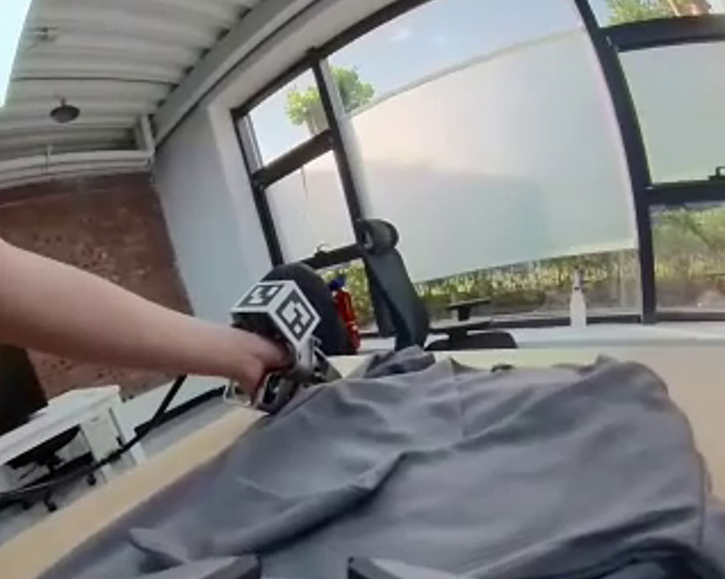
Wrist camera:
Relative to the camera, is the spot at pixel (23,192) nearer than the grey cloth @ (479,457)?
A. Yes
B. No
B.
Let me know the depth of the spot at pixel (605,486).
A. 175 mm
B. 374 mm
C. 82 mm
A.
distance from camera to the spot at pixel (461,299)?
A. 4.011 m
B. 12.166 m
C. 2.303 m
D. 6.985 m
C.
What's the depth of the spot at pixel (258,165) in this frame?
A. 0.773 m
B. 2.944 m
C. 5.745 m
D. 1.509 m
B.
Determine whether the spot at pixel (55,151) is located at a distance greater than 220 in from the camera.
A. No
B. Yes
A.
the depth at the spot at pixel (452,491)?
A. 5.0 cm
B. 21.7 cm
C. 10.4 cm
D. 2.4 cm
B.
